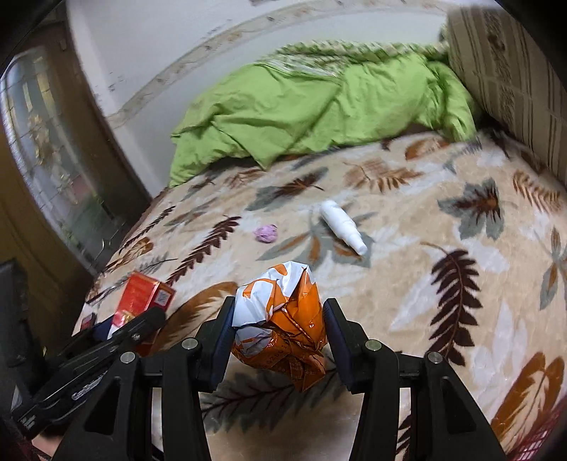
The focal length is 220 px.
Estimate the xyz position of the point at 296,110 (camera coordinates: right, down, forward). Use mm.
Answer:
(46, -359, 501)

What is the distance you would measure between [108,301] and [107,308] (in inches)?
0.92

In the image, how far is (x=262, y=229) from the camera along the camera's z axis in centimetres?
33.3

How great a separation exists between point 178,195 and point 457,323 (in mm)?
779

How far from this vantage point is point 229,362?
0.633 feet

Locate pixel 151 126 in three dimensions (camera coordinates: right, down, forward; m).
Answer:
(-0.675, -0.620, 0.877)

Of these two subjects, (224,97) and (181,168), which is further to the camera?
(181,168)

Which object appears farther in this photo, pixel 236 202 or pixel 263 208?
pixel 236 202

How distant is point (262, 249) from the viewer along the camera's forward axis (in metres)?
0.323

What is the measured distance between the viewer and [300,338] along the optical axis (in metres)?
0.110

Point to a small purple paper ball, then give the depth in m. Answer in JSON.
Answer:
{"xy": [265, 233], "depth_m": 0.327}

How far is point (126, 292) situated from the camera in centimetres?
17.3

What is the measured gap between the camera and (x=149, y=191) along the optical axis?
3.520 feet

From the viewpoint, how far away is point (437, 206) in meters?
0.250

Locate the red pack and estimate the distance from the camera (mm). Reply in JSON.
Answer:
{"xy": [141, 294], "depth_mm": 163}

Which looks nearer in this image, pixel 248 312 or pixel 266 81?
pixel 248 312

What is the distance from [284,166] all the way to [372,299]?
434 millimetres

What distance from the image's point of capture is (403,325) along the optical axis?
16.2 cm

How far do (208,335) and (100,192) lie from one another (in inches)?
44.98

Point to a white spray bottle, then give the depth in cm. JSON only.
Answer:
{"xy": [342, 225], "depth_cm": 26.8}
